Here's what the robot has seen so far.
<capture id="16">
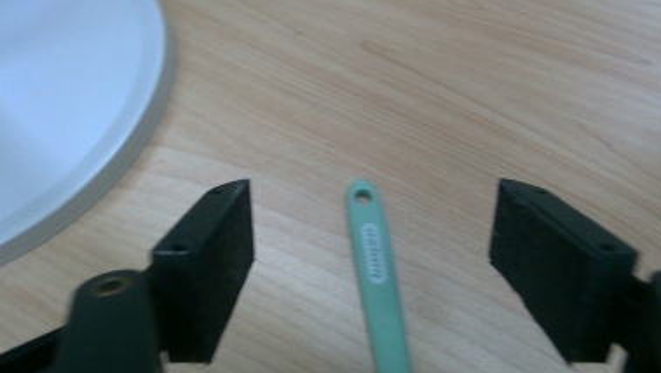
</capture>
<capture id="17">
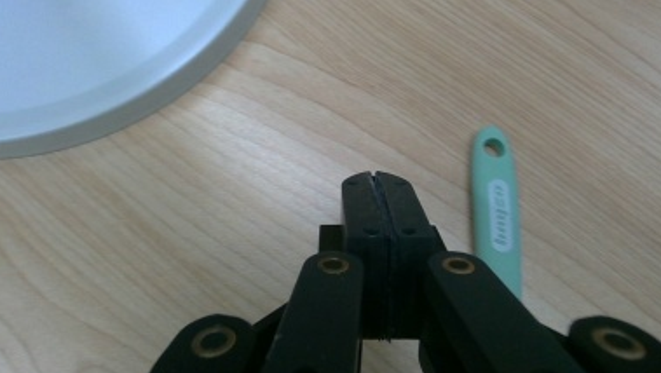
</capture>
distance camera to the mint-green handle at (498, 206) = 13 centimetres
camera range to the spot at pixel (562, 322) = 12 centimetres
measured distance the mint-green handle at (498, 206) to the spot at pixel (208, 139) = 11 centimetres
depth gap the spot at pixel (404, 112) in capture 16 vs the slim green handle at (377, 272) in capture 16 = 4 centimetres
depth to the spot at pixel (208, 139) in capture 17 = 14 centimetres
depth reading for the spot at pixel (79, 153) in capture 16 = 17 centimetres
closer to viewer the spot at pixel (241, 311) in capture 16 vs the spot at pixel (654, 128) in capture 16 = The spot at pixel (241, 311) in capture 16
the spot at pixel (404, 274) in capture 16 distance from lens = 15 centimetres
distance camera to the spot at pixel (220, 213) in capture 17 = 13 centimetres
